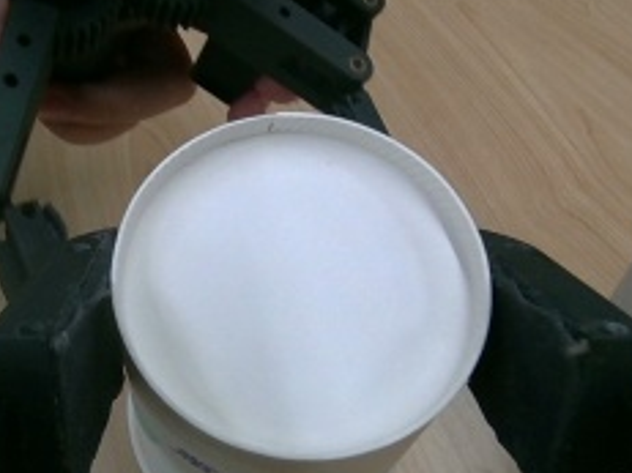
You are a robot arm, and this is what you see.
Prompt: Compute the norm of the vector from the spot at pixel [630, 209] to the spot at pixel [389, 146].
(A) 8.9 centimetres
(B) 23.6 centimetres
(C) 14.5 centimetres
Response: (B) 23.6 centimetres

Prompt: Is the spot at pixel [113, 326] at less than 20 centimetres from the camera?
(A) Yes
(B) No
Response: (A) Yes

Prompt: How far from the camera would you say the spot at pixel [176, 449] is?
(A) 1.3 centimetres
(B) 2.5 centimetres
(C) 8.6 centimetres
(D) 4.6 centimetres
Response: (C) 8.6 centimetres

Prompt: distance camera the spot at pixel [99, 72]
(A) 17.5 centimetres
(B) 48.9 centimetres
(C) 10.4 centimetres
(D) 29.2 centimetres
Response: (A) 17.5 centimetres

